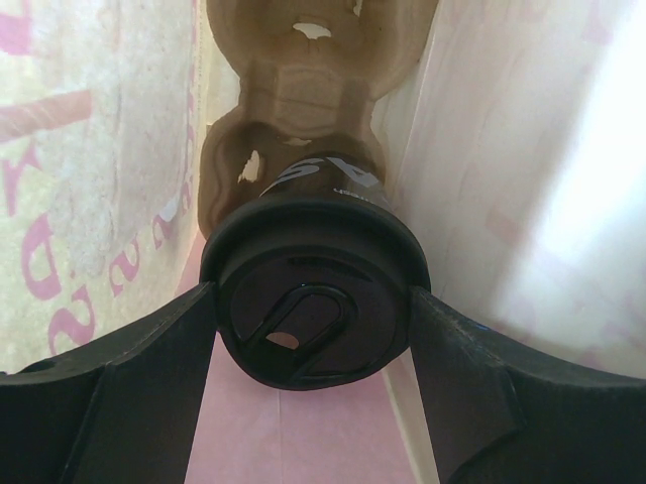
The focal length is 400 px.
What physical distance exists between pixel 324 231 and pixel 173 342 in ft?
0.186

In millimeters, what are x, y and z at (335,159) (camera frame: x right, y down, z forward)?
(10, -41, 190)

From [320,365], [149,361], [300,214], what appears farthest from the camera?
[320,365]

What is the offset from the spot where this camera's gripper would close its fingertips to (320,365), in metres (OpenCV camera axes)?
(0.003, 0.029, 0.006)

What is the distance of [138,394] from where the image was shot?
83 mm

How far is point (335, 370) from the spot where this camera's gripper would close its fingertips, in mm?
33

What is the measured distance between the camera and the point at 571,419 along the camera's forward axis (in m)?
0.053

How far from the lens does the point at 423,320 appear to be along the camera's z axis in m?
0.125

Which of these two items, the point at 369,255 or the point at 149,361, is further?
the point at 369,255

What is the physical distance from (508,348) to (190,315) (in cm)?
8.4

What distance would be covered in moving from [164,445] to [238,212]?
7.4 centimetres

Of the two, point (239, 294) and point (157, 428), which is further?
point (239, 294)

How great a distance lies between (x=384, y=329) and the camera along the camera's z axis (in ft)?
0.468

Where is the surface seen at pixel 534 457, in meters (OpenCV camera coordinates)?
(0.036, 0.035, 0.064)

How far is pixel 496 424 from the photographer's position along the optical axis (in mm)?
75

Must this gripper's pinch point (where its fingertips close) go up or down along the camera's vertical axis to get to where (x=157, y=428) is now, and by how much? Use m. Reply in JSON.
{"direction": "down", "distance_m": 0.025}

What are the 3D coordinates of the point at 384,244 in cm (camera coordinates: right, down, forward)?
(2.4, 0.0, 13.6)

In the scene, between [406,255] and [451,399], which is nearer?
[451,399]

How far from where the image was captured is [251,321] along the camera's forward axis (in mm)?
144

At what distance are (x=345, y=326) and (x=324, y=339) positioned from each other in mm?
11

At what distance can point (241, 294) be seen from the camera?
0.451 ft

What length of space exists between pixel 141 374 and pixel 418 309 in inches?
3.33

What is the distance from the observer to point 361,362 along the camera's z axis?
6.00 inches

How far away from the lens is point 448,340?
10.1 centimetres

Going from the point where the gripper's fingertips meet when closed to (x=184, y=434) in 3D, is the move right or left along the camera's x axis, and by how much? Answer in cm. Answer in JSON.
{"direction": "left", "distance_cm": 3.6}

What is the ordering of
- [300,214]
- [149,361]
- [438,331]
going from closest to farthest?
[149,361] → [438,331] → [300,214]

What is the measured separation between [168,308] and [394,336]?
7.9cm
